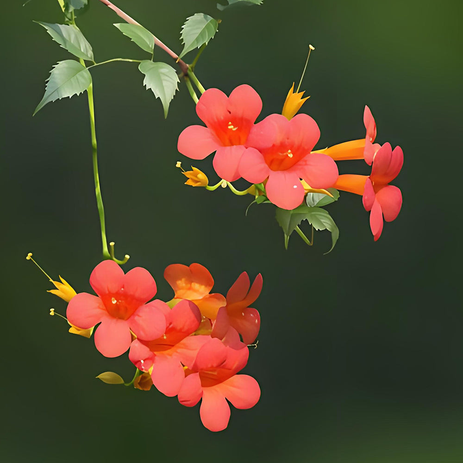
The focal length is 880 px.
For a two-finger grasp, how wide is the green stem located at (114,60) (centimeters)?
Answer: Approx. 0.2cm.
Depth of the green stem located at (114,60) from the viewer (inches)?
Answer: Approx. 24.6in.
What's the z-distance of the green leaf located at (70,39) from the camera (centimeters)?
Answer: Approx. 60.4cm.
